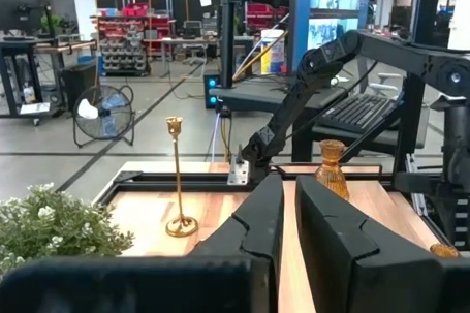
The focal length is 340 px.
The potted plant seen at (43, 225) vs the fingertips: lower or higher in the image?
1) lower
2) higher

1) lower

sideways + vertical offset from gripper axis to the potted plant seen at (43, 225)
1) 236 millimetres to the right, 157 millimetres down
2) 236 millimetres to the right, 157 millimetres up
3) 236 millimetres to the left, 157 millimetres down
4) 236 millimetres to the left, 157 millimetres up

3) 236 millimetres to the left, 157 millimetres down

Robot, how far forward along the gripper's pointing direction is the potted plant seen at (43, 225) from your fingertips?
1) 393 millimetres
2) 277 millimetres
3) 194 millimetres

3) 194 millimetres

